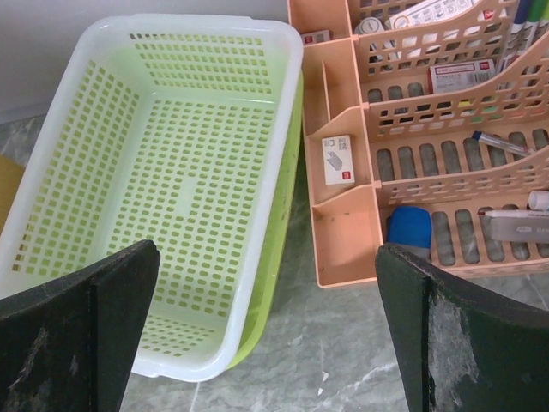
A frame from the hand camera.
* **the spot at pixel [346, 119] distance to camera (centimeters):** 37.2
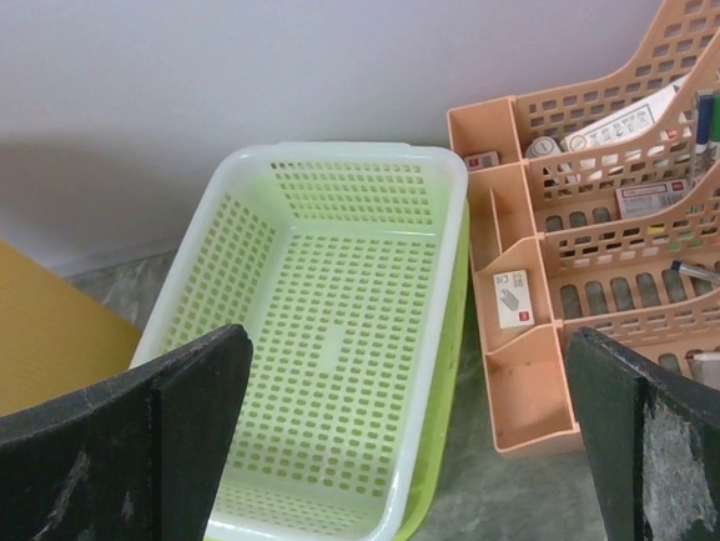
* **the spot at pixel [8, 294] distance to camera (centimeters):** 47.4
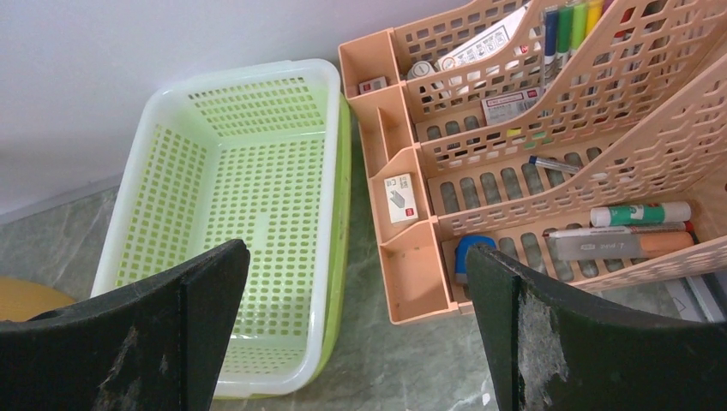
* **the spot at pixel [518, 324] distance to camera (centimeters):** 9.7
